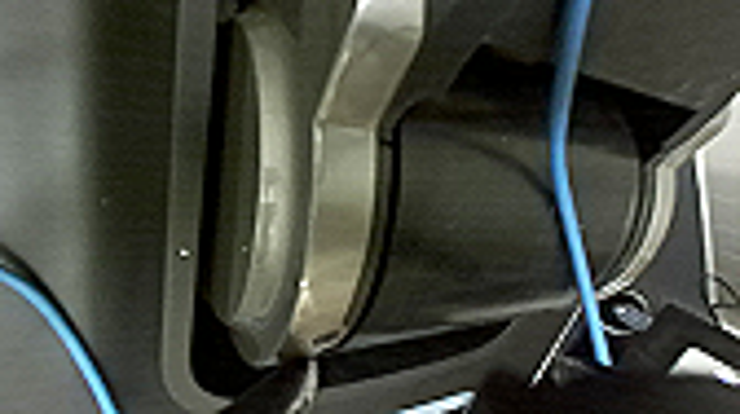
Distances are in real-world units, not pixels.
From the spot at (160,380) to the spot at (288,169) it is 134 mm.
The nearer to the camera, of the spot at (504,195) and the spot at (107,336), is the spot at (504,195).
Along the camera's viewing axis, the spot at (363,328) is 114 mm out.
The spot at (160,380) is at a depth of 172 mm.
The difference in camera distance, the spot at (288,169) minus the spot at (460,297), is -29 mm.
